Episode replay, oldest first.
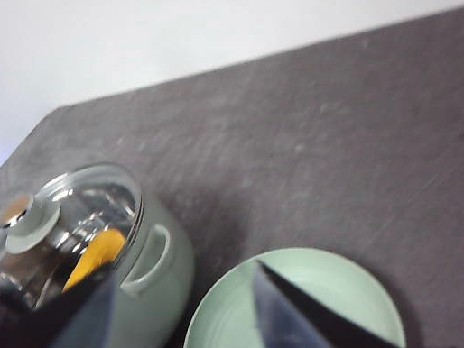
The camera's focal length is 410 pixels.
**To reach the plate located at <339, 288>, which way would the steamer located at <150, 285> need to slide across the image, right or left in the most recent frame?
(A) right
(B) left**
A

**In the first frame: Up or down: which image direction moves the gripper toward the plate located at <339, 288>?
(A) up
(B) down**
B

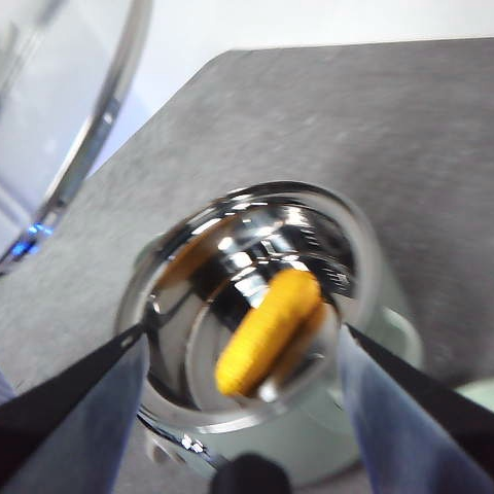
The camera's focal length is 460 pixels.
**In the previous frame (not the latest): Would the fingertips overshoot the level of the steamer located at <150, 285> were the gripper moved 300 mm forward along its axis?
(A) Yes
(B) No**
A

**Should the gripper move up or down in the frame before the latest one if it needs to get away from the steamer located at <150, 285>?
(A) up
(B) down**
A

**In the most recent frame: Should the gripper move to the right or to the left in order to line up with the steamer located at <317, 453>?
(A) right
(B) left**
A

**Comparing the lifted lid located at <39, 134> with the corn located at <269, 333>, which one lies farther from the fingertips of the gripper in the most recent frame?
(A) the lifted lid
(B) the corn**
B

